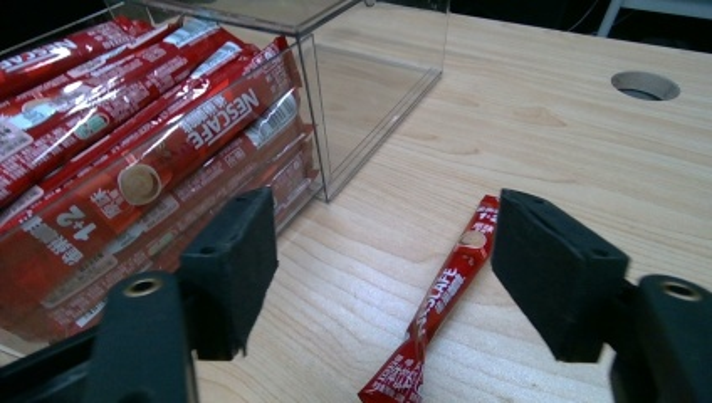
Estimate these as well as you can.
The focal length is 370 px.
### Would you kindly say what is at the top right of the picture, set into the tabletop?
A round hole

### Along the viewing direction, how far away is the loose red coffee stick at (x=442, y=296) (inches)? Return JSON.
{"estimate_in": 6.7}

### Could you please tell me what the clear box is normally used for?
It is normally used for storing or displaying items while keeping them visible.

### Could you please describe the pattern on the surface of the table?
Light wood grain

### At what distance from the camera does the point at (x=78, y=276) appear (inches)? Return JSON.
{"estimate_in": 4.9}

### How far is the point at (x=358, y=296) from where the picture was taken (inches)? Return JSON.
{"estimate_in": 7.5}

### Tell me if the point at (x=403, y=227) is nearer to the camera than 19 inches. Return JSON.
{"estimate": true}

